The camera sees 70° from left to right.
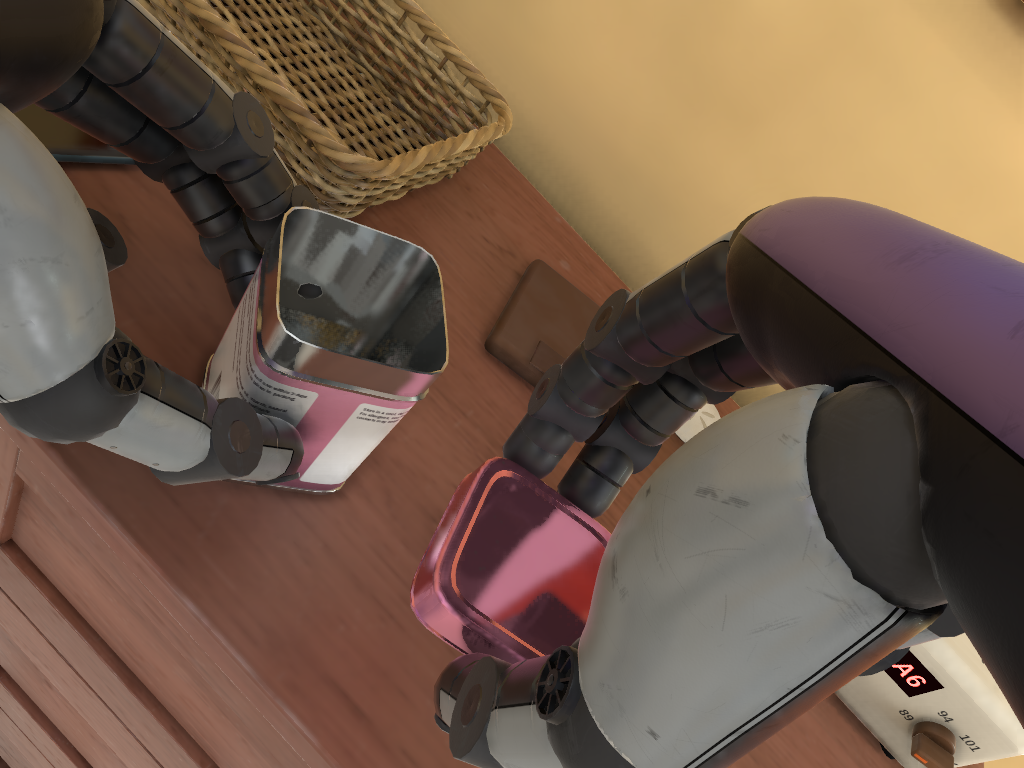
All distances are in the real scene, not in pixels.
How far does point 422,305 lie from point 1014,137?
16.65 inches

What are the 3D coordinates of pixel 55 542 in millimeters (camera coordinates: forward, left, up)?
(408, 253, -88)

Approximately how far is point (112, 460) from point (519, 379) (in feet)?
0.838

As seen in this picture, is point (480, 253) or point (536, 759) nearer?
point (536, 759)

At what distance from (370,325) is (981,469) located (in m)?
0.311

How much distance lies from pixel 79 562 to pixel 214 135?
0.833 feet

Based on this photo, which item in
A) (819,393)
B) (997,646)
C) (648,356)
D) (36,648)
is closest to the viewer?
(997,646)

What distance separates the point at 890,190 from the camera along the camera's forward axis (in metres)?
0.539

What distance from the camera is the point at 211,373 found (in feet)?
1.163

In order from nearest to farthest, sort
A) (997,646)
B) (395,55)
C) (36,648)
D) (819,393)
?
(997,646) < (819,393) < (36,648) < (395,55)

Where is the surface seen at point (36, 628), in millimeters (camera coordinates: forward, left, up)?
(473, 306, -157)

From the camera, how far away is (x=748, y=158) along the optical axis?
578 mm

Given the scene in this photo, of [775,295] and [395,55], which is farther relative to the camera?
[395,55]

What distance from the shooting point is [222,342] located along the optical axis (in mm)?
349

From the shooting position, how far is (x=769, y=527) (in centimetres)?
12.2

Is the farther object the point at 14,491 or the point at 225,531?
the point at 14,491

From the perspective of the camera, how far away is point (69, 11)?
218 mm

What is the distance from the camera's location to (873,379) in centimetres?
13.4

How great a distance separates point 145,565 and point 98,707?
0.246 m

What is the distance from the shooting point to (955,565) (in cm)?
10.0

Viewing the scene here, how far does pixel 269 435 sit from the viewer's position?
0.939 ft

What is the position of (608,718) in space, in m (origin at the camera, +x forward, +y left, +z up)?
(0.150, -0.020, -0.068)

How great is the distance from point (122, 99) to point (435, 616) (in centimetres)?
23.5
